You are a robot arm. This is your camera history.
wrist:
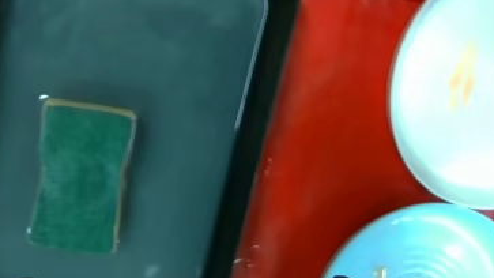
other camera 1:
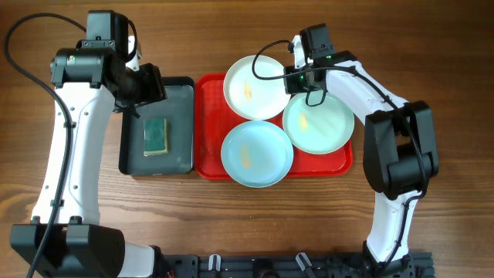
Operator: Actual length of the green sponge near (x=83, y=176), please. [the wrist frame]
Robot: 9.3 centimetres
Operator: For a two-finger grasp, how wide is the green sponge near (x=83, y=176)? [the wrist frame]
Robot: 5.3 centimetres
